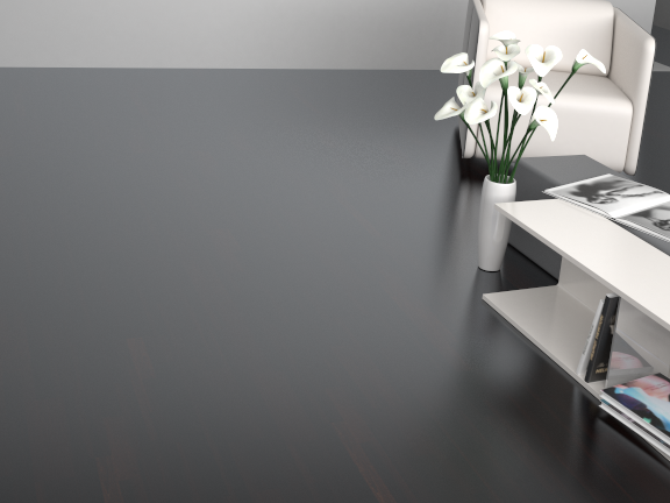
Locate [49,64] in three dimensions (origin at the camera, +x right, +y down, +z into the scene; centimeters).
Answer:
(-151, -99, 547)

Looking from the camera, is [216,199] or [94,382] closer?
[94,382]

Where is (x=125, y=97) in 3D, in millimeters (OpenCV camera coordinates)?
(-1027, -753, 5053)

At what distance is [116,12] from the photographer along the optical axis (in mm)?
5470

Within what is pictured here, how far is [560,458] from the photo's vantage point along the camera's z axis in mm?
2464

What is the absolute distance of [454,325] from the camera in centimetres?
305

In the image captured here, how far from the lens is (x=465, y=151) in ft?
14.3

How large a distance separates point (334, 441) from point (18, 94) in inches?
123

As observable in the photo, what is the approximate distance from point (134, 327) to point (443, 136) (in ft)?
7.74

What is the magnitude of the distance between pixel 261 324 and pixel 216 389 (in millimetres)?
365

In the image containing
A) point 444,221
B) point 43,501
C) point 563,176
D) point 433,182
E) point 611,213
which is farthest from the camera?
point 433,182

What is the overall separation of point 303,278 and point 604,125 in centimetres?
170

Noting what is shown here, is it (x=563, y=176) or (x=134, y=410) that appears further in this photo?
(x=563, y=176)

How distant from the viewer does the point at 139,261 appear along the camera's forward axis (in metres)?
3.30

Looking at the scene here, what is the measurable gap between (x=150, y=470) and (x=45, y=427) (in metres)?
0.29

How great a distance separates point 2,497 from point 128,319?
79 centimetres

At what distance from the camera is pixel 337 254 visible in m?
3.47

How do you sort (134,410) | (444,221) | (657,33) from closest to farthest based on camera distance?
(134,410), (444,221), (657,33)

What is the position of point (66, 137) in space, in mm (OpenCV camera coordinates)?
(-1124, -479, 4384)

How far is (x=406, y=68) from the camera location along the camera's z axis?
6.18 meters

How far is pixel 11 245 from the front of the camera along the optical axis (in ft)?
11.0

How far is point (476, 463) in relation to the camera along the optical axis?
7.95ft

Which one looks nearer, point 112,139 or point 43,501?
point 43,501
